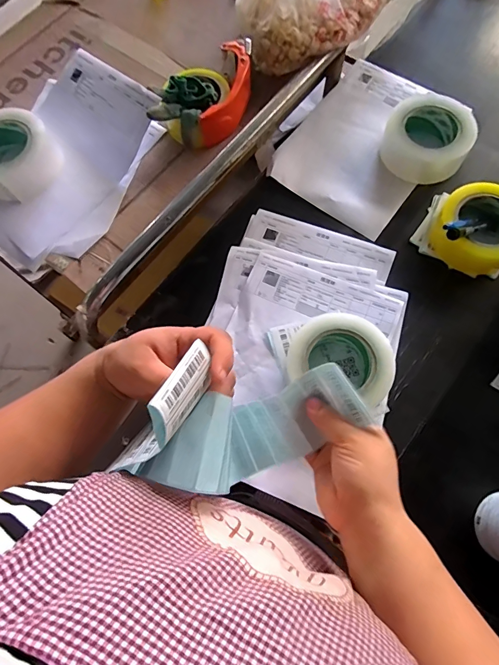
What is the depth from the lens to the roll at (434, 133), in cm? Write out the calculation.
Opposite edges: (382, 137), (477, 137)
True span parallel to the image plane: about 14.2 cm
Span in pixels = 477 - 382 = 95 px
Focal length: about 390 px
Distance = focal length * true span / span in pixels = 390 * 14.2 / 95 = 58.3 cm
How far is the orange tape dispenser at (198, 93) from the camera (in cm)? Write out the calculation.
Opposite edges: (146, 115), (250, 51)
True span parallel to the image plane: about 18.1 cm
Span in pixels = sqrt((250 - 146)^2 + (115 - 51)^2) = 122 px
Distance = focal length * true span / span in pixels = 390 * 18.1 / 122 = 57.9 cm
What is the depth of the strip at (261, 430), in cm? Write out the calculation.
Opposite edges: (106, 471), (371, 418)
True span parallel to the image plane: about 22.5 cm
Span in pixels = sqrt((371 - 106)^2 + (471 - 418)^2) = 270 px
Distance = focal length * true span / span in pixels = 390 * 22.5 / 270 = 32.5 cm
